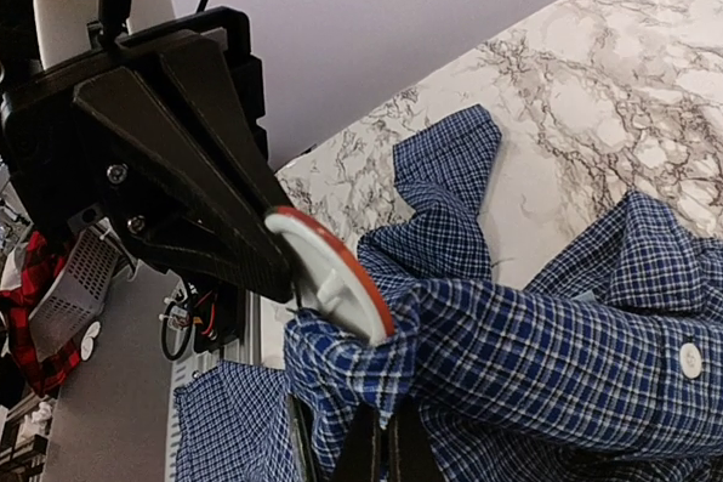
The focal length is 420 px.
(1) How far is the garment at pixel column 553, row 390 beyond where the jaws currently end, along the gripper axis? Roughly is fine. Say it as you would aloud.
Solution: One centimetre
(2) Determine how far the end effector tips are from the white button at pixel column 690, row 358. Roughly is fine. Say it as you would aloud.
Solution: Twelve centimetres
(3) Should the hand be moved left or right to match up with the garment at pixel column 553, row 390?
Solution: Right
